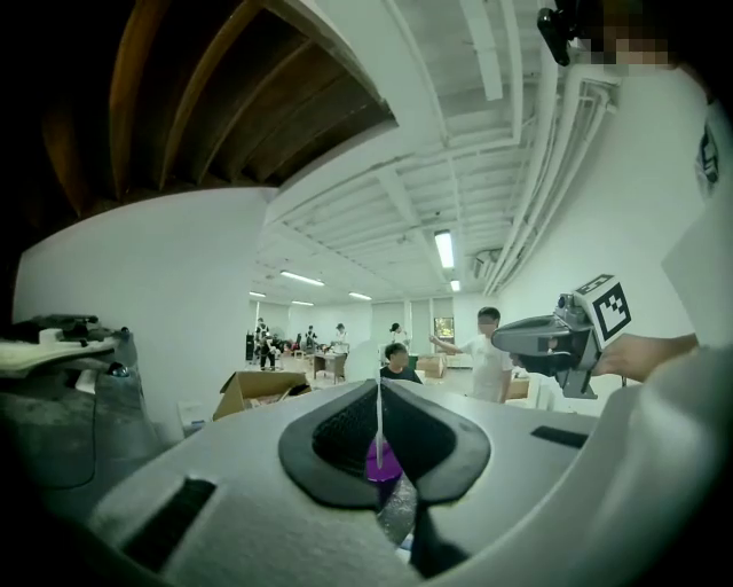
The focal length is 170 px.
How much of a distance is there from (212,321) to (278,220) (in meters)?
1.338

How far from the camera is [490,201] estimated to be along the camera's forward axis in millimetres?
1685

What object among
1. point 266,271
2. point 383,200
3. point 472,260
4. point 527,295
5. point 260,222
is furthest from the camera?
point 266,271

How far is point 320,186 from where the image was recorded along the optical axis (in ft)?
4.415

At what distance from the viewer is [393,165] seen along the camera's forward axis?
111.7 cm

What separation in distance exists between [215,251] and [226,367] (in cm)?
91.0

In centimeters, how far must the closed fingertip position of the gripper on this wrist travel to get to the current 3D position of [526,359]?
24.1

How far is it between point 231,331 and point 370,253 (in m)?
2.699

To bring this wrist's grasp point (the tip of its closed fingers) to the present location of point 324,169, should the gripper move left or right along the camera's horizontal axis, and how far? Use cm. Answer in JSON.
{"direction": "left", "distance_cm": 38.3}

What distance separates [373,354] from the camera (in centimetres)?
12.1

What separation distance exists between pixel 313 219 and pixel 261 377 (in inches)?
79.97

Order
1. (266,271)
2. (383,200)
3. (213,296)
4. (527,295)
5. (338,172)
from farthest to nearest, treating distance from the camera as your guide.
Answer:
(266,271) → (527,295) → (383,200) → (338,172) → (213,296)

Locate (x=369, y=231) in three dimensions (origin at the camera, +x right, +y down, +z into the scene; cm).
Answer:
(-4.8, -96.1, 253.6)

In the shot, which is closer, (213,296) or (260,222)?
(213,296)

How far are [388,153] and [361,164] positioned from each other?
0.226 meters

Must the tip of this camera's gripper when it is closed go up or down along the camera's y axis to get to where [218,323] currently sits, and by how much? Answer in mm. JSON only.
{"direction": "down", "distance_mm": 172}

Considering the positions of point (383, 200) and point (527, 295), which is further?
point (527, 295)

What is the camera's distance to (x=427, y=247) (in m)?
2.522

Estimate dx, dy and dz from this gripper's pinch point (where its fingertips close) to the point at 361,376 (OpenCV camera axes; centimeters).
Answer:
(-1.6, 0.5, 0.6)

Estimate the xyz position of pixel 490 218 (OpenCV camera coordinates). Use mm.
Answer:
(1621, -1043, 1999)

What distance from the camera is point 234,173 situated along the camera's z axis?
927mm

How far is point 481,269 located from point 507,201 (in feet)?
6.309

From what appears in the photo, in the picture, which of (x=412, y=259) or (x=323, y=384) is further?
(x=323, y=384)

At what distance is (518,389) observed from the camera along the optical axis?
189.8 centimetres

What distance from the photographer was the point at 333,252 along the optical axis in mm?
3238

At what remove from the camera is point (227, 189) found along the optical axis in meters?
1.034

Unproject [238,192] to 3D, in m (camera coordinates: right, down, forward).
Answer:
(-1.140, -0.873, 1.134)
